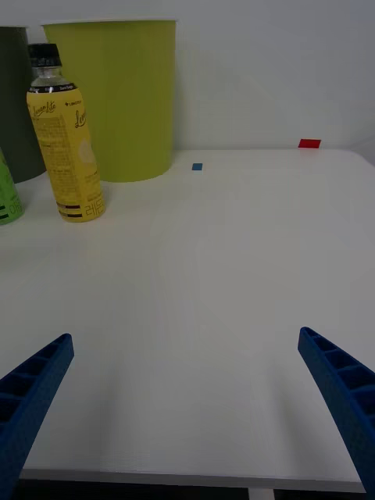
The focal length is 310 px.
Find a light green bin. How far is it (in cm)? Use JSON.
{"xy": [126, 83], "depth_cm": 44.4}
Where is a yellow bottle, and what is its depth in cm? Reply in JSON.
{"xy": [58, 113], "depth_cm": 34.2}
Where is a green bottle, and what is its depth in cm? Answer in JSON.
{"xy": [15, 211], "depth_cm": 43.6}
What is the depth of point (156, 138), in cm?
52.0
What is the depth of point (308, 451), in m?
0.188
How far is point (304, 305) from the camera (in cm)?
28.8
